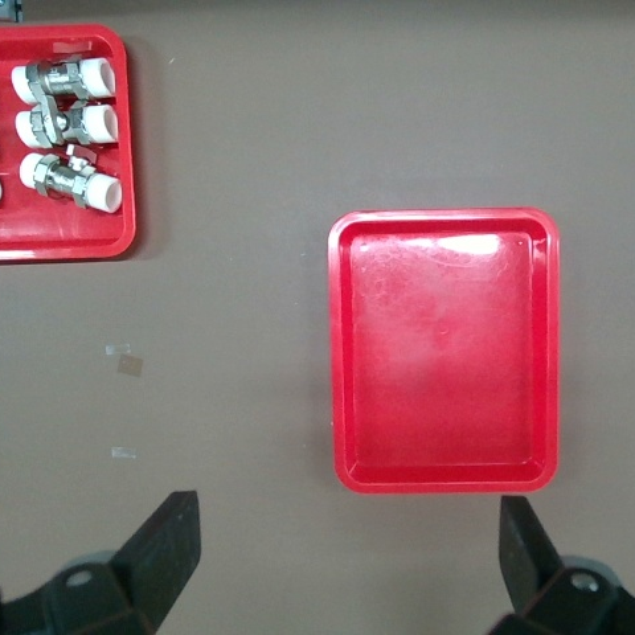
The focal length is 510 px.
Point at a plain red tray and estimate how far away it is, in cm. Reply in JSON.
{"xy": [445, 296], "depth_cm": 62.0}
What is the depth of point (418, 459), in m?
0.636
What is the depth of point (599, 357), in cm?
62.1
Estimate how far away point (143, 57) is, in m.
0.608
